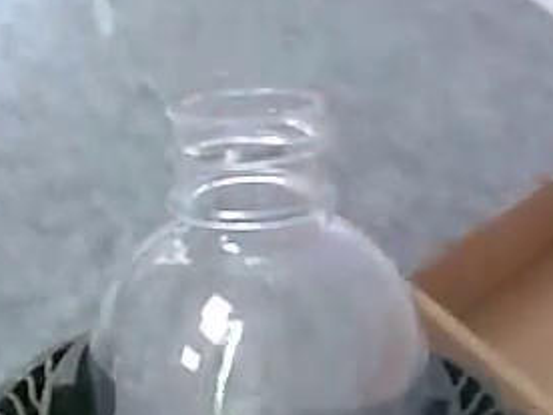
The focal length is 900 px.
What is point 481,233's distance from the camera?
31.2cm

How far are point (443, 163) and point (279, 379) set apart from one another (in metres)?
0.295

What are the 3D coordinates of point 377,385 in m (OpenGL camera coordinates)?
(0.013, -0.023, -0.116)

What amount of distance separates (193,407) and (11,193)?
24.5 cm

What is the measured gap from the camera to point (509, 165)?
0.404m

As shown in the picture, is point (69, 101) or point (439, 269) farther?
point (69, 101)

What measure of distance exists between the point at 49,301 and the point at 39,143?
0.084m

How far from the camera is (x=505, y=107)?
437 millimetres

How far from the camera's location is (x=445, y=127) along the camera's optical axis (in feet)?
1.373

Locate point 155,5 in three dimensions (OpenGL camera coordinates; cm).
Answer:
(-6.2, 10.3, -45.6)

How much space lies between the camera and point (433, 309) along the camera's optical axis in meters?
0.257

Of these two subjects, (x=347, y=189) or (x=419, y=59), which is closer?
(x=347, y=189)

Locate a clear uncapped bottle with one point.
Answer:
(259, 367)

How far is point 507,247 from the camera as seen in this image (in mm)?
335

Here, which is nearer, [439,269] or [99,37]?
[439,269]

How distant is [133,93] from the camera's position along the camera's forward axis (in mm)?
400

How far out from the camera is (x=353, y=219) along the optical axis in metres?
0.364

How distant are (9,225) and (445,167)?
18.7cm
